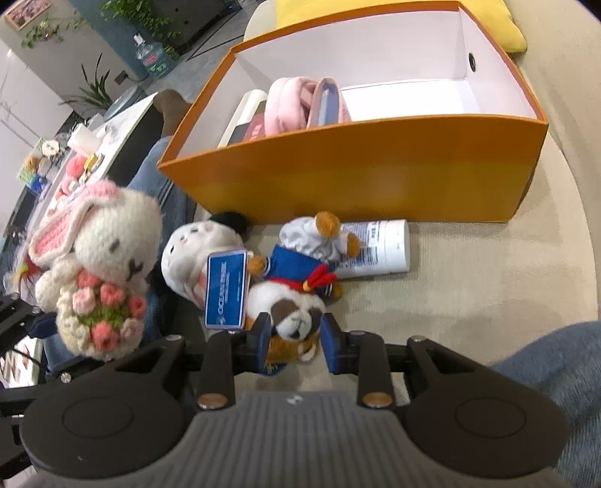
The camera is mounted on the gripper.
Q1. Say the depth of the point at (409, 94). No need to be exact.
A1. 28 cm

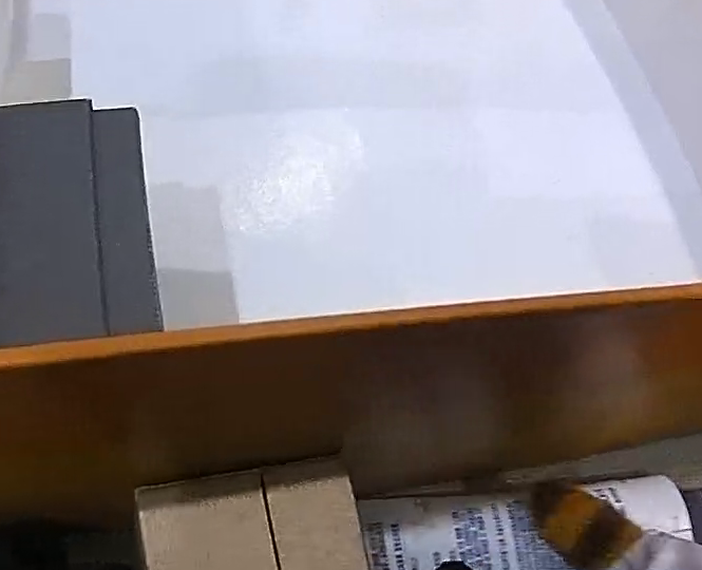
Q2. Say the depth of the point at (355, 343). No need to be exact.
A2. 11 cm

